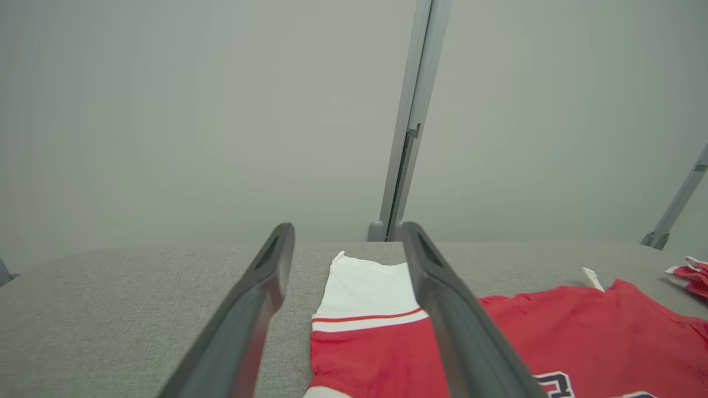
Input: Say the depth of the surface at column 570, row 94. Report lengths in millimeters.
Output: It's about 654 millimeters away.
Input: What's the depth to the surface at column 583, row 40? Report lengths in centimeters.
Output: The surface at column 583, row 40 sits about 59.7 centimeters away.
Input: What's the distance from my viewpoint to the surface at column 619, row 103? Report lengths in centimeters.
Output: About 68.4 centimeters.
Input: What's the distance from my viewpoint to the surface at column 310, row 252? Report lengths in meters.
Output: Looks like 0.362 meters.
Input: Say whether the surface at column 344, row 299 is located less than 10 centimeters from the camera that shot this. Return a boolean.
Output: false
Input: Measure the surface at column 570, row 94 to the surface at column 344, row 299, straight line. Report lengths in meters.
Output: Best guess: 0.769 meters.
